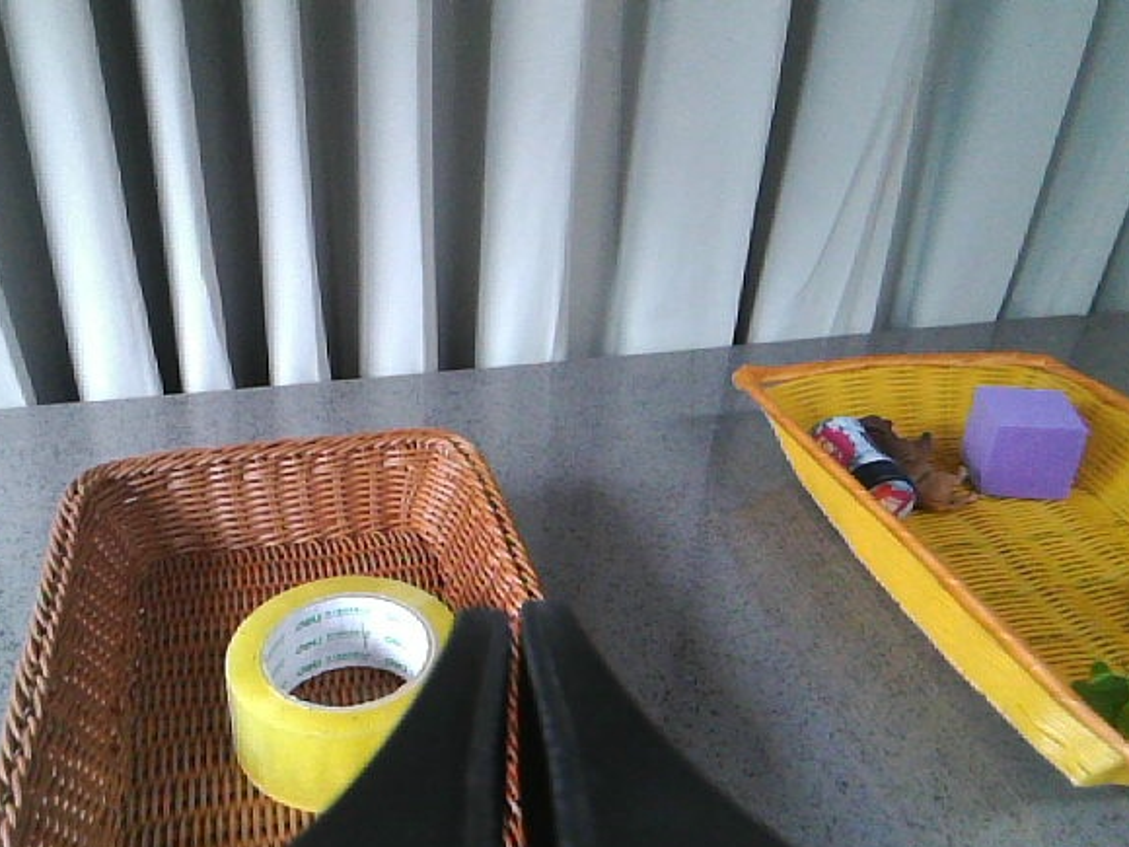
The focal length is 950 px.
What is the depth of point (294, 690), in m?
0.486
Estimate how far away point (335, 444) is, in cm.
60.5
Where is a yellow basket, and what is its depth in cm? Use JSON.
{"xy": [1024, 589], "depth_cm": 58.3}
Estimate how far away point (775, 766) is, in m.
0.474
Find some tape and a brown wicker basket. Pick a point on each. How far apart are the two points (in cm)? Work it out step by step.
Tape: at (302, 750), depth ≈ 41.4 cm
Brown wicker basket: at (119, 818), depth ≈ 42.7 cm
Offset across the image ≈ 9.0 cm
Depth offset = 42.7 - 41.4 = 1.3 cm
Total distance = √(offset across the image² + depth offset²) = √(9.0² + 1.3²) = 9.1 cm
